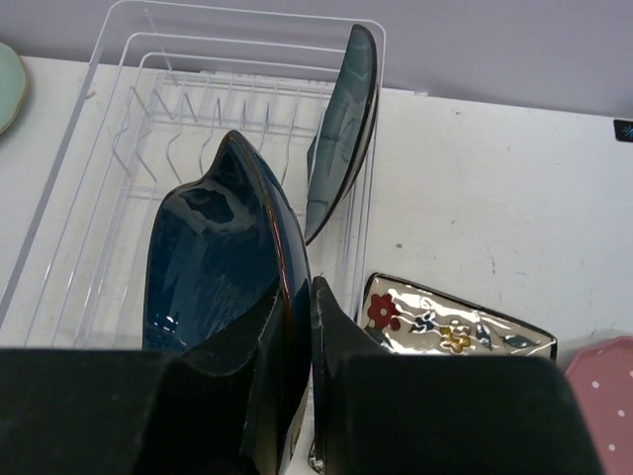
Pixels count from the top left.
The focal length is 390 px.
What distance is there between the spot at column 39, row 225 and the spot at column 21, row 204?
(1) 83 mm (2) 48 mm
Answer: 1
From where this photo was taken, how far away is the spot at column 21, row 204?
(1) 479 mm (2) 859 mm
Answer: 1
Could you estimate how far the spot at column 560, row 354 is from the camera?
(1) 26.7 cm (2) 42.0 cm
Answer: 2
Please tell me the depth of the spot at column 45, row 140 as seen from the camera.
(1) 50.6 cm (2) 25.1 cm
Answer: 1
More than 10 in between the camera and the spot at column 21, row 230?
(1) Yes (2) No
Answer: 1
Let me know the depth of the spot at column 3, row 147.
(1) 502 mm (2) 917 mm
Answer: 1
